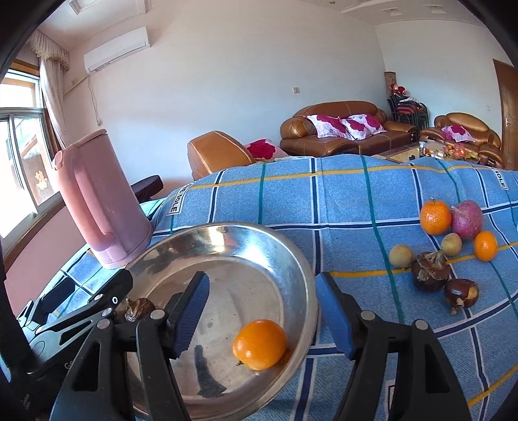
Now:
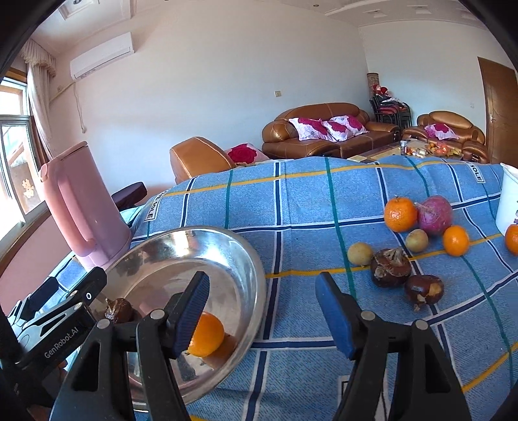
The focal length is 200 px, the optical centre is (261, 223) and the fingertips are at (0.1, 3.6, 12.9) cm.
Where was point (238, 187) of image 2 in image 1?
[272, 181]
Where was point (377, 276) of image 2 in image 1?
[420, 279]
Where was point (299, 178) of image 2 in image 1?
[337, 175]
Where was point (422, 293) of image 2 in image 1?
[461, 296]
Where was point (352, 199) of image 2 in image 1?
[389, 199]
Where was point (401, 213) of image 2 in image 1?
[437, 216]
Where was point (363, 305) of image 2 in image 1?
[405, 308]
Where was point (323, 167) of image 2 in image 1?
[360, 165]
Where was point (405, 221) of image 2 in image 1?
[441, 224]
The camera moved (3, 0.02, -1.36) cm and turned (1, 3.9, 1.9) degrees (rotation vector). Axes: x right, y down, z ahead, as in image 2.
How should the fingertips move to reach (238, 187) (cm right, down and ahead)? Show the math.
In image 1: (272, 181)
Lens distortion: small
With the camera's turn undone = (272, 181) rotated by (-1, -3.9, -1.9) degrees = (257, 185)
Disparity in x = 257 - 238 = 19 px
Pixels from centre = 257 - 261 = -4 px
Depth = (focal length * move right - pixels from centre * move ahead) / disparity = (200 * 3 - (-4) * (-1.36)) / 19 = (600 - 5.44) / 19 = 594.56 / 19 = 31.3 cm
Right of the camera ~ -3.6 cm
Down from the camera ~ -5.8 cm
Offset = (right, down, depth) - fingertips = (-3.6, -5.8, 31.3) - (0.1, 3.6, 12.9) = (-3.7, -9.4, 18.4) cm
Between the fingers? no
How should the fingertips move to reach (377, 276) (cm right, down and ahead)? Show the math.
In image 1: (420, 279)
Lens distortion: too large to triangulate
Depth by eye ~ 15.2 cm
Right of the camera ~ 10.5 cm
Down from the camera ~ 4.8 cm
Offset = (right, down, depth) - fingertips = (10.5, 4.8, 15.2) - (0.1, 3.6, 12.9) = (10.4, 1.2, 2.3) cm
Between the fingers? no
